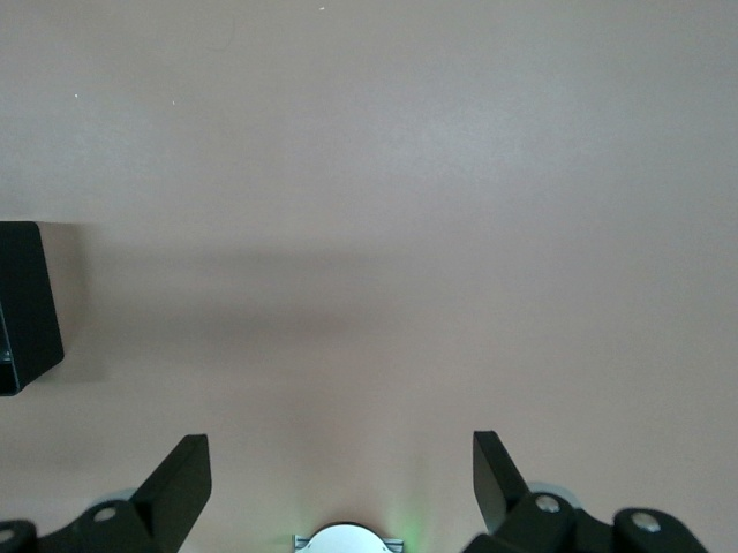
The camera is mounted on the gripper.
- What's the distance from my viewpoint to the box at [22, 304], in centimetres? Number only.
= 60.5
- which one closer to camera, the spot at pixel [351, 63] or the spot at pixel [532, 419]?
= spot at pixel [351, 63]
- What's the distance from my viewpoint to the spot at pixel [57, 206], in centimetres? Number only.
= 65.2
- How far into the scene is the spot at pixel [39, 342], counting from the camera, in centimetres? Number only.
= 63.7
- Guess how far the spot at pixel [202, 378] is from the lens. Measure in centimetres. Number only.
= 70.0
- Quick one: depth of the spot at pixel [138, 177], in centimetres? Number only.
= 63.8
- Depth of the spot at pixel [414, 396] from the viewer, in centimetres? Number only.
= 69.0
